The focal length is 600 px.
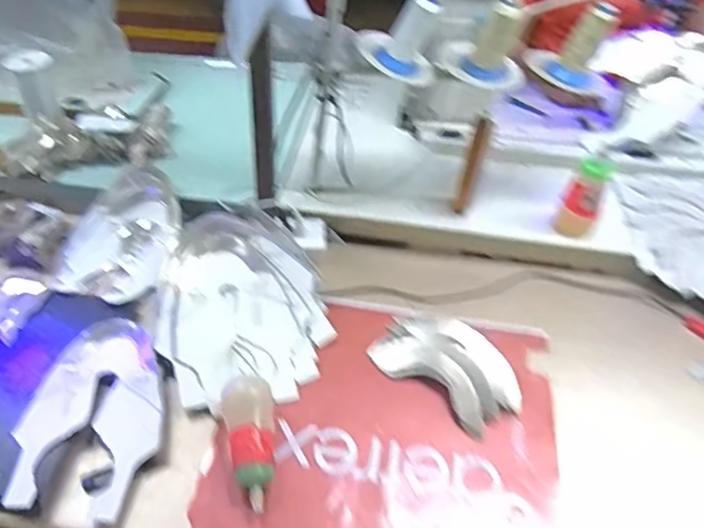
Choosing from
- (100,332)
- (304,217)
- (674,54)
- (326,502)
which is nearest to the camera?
(326,502)

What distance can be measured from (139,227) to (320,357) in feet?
1.270

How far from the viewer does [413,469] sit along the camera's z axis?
29.34 inches

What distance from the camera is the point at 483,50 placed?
90.3cm

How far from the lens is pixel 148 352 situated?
78.7 cm

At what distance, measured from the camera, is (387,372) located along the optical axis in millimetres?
831

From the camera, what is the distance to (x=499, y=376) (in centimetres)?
84.2

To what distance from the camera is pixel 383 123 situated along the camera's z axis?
1.218m

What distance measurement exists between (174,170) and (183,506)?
797 mm

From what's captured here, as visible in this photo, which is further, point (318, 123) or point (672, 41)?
point (672, 41)

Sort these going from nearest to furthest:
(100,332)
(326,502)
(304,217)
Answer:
(326,502) < (100,332) < (304,217)

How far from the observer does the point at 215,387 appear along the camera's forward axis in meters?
0.781

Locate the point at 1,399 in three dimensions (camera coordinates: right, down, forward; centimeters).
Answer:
(-45.3, 17.7, 73.7)

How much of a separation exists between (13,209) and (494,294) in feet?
2.641

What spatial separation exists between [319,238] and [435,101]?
1.302 ft

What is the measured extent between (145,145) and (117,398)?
51.8cm

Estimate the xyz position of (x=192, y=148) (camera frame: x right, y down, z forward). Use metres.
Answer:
(-0.349, -0.251, 1.276)

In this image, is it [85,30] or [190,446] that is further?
[85,30]

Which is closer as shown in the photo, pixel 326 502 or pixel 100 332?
pixel 326 502

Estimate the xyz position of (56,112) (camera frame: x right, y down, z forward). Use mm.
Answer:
(-614, -315, 1181)

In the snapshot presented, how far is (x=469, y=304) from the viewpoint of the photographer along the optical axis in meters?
0.954

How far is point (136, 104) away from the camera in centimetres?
117.8

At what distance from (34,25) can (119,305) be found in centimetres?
77.9
